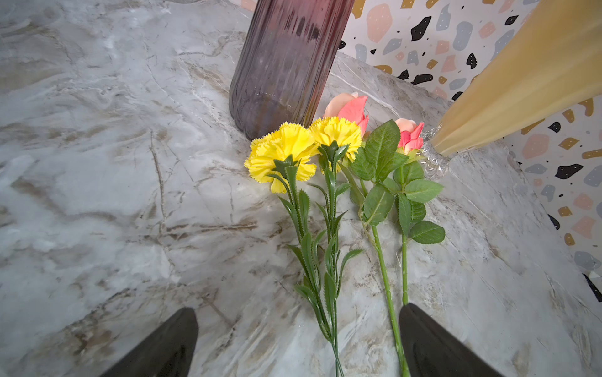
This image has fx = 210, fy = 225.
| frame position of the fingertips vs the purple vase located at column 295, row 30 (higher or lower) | lower |
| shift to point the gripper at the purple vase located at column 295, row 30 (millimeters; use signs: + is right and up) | -1, 123 |
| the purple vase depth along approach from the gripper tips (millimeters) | 150 |
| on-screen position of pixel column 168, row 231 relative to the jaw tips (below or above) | above |
